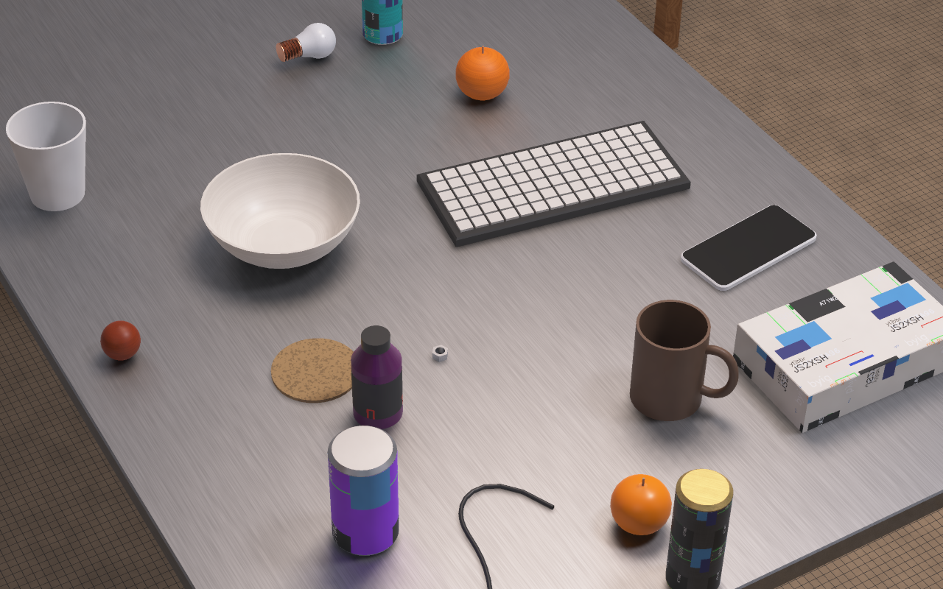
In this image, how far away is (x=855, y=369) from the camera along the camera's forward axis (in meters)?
2.025

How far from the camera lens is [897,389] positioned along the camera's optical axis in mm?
2076

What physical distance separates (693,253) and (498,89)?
0.364m

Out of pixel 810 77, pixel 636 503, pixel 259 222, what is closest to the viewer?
pixel 636 503

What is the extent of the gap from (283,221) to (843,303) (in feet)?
2.140

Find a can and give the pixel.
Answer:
(364, 489)

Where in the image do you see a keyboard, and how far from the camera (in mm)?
[551, 182], 2312 mm

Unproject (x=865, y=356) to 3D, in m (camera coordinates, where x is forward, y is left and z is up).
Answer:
(2.040, -0.413, -0.065)

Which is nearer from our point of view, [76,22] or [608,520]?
[608,520]

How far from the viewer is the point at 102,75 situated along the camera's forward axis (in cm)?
249.1

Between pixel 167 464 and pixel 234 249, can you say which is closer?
pixel 167 464

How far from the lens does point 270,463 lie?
1.993m

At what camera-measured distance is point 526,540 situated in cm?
192.0

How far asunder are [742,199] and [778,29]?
194.9 centimetres

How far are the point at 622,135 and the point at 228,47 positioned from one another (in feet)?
1.778

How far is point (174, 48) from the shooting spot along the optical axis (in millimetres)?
2536

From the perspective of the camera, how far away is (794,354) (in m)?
2.042

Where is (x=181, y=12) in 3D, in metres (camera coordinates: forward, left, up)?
(2.599, 0.387, 0.378)

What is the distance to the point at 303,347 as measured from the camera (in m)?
2.116
